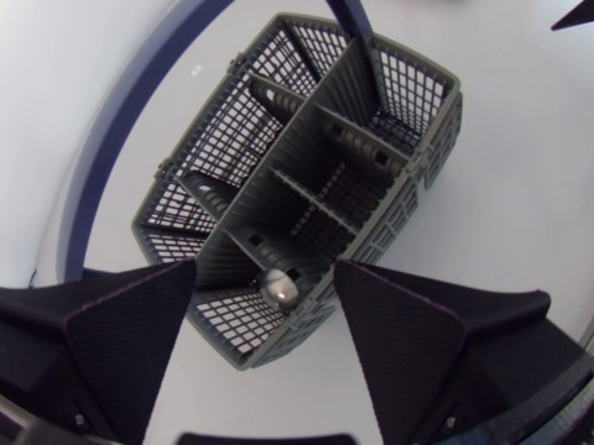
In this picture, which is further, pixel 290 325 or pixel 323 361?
pixel 323 361

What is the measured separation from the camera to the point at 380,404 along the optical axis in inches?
2.89

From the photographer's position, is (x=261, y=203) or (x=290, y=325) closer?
(x=290, y=325)

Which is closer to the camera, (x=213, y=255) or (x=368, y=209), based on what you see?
(x=213, y=255)

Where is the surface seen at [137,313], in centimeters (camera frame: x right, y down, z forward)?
(-4.0, 2.4, 6.1)

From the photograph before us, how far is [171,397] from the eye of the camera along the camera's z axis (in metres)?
0.314

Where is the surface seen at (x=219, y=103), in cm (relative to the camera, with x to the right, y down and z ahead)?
(-5.8, -9.1, 19.5)

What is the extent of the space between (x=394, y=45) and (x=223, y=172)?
0.178 m

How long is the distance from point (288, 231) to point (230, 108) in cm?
12.0

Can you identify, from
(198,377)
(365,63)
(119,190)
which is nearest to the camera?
(365,63)

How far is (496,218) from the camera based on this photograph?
209mm

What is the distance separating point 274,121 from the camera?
0.250m

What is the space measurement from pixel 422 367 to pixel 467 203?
0.212m

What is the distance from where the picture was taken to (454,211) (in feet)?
0.741

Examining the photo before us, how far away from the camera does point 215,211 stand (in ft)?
0.631

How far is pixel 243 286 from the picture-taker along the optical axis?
0.250 m

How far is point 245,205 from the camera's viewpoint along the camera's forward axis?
179mm

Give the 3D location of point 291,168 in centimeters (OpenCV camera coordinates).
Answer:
(-0.4, -3.7, 19.2)

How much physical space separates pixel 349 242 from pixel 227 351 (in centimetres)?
14.2

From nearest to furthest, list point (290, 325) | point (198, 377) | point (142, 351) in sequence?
1. point (142, 351)
2. point (290, 325)
3. point (198, 377)

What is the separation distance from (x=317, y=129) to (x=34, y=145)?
63.9 cm

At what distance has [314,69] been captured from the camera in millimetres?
229

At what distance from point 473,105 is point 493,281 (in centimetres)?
16.8
